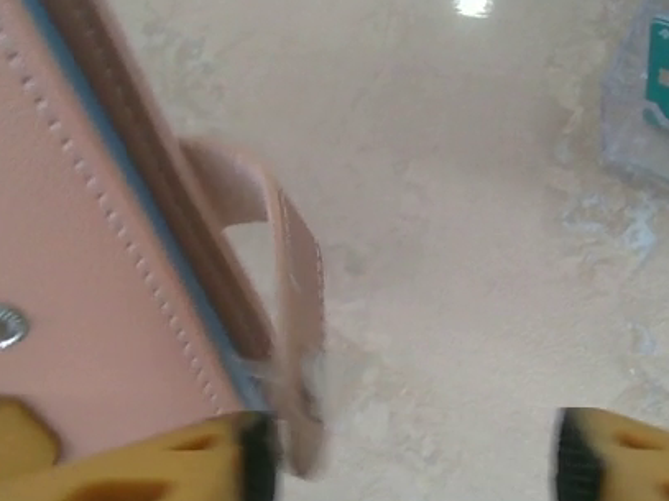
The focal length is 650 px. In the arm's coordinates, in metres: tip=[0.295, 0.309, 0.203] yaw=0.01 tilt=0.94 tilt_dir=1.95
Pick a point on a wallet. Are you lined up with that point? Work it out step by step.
Wallet: at (66, 275)
Where the gripper would land if lowered vertically: (630, 457)
Error right in the picture ≈ -0.037 m
Error up in the picture ≈ 0.020 m
Picture right, in the arm's axes = (cos(yaw), sin(yaw)) = (cos(0.01), sin(0.01)) = (1.000, 0.010)
Picture up, in the arm's axes = (-sin(yaw), cos(yaw)) = (-0.010, 1.000)
Move = error right · picture right + error up · picture up = -0.037 · (1.000, 0.010) + 0.020 · (-0.010, 1.000) = (-0.037, 0.020) m
Target = tip + move = (0.295, 0.309) + (-0.037, 0.020) = (0.258, 0.329) m
Length of the move = √((-0.037)² + 0.020²) = 0.042 m
Lined up (within 0.02 m)? 0.042 ≥ 0.02, so no
